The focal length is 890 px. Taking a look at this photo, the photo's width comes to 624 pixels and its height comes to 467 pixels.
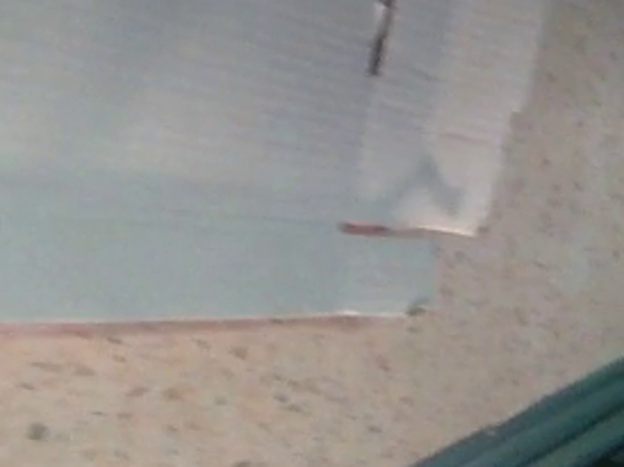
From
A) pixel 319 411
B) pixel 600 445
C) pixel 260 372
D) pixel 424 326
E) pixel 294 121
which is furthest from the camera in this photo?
pixel 600 445

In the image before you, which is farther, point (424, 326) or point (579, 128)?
point (579, 128)

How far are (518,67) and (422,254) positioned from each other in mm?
78

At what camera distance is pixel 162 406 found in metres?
0.243

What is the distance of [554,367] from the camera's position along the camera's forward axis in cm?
40.6

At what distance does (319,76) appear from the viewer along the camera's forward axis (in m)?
0.248

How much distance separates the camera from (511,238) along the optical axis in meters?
0.348

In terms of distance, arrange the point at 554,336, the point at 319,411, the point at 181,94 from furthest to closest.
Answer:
the point at 554,336 → the point at 319,411 → the point at 181,94

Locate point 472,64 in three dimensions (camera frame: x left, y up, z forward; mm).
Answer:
(-55, 58, 298)

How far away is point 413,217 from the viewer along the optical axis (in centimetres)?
29.9

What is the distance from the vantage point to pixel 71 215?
205 mm

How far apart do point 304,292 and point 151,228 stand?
6.3cm

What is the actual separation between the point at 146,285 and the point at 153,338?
0.015 metres

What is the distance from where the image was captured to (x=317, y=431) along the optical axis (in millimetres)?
295

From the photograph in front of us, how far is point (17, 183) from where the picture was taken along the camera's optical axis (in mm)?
193

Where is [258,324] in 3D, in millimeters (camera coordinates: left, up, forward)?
(15, -26, 260)

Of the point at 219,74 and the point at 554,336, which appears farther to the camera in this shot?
the point at 554,336

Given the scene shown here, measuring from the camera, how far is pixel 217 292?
24.5 centimetres

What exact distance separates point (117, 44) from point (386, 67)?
9.5cm

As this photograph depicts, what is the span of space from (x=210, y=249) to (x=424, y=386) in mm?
127

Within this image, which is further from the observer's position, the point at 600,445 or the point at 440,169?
the point at 600,445

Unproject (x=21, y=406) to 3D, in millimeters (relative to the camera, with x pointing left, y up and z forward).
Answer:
(68, -40, 212)

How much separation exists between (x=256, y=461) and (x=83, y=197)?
111mm
